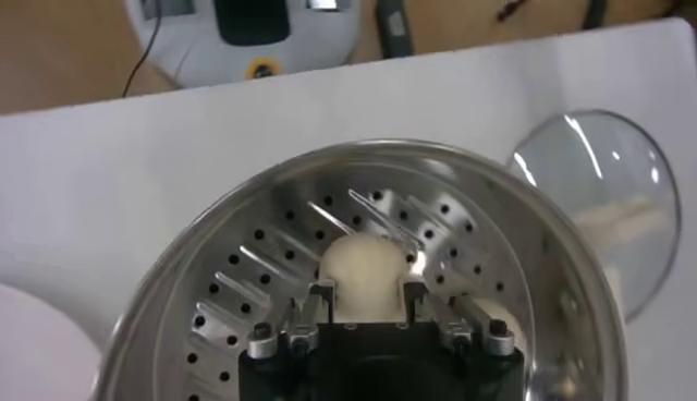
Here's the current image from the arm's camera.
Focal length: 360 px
Okay, the point at column 607, row 119 versus the steamer @ column 251, row 262: which one's closer to the camera?
Answer:
the steamer @ column 251, row 262
What distance separates the point at column 586, row 385 from the camera, in cm?
Answer:
23.4 centimetres
Tell me if the point at column 31, row 59 is farther away than the point at column 557, row 192. Yes or no?
Answer:
yes
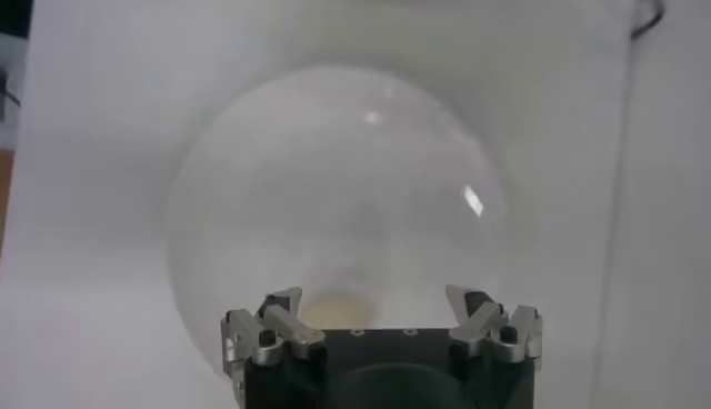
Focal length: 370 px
Okay, the point at column 612, row 146 versus the plate @ column 333, row 210: which one's closer to the camera?
Answer:
the plate @ column 333, row 210
What distance separates the point at column 606, row 262 from the camera, in cm?
Answer:
41.9 centimetres
Tell me if the point at column 511, row 48 is farther away than the point at column 114, row 27. Yes or no?
Answer:
yes
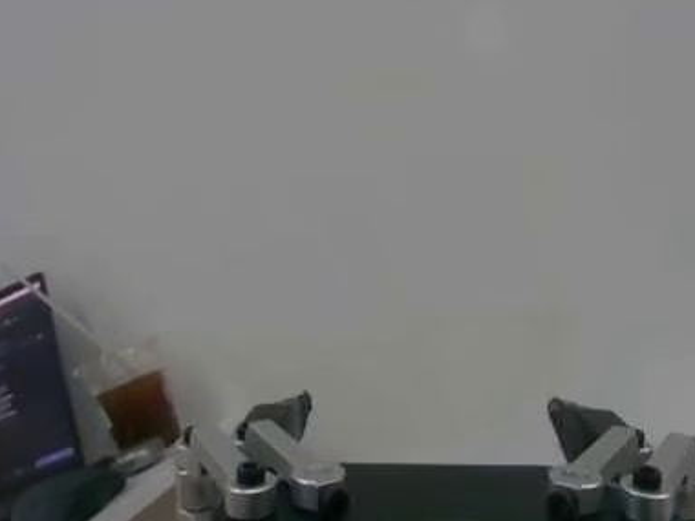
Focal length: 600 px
What distance separates the point at column 192, row 220 from the camera, in cm?
Answer:
72.7 centimetres
Tell me if the point at column 11, row 212 is farther away than the point at column 505, row 408. Yes or no?
Answer:
yes
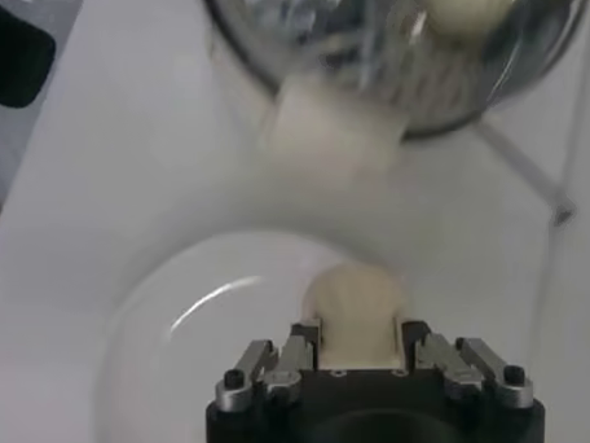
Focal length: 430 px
What distance separates the steamer @ column 312, row 25 from the camera, in cm?
Answer:
32.6 centimetres
Tell me if the point at column 377, row 9 is farther away than the point at column 233, row 441. Yes or no?
Answer:
yes
